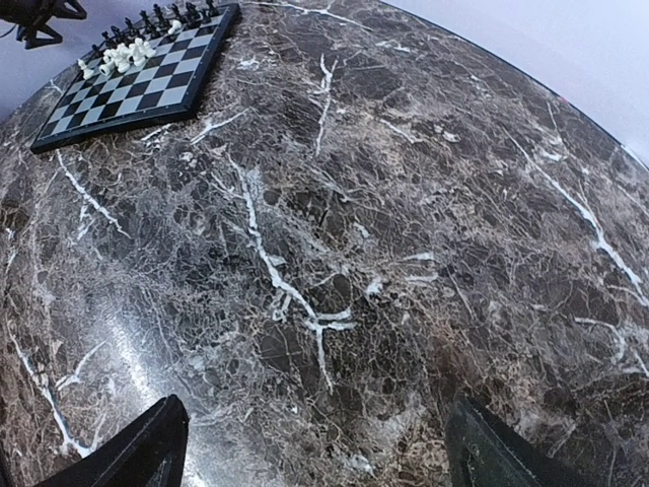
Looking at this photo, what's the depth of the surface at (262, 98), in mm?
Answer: 353mm.
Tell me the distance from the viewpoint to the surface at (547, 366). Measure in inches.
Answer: 7.7in.
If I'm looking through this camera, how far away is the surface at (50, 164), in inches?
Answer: 14.4in.
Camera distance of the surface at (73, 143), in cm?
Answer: 37.6cm.
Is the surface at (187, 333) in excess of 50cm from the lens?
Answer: Nope.
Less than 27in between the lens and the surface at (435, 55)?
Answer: Yep.
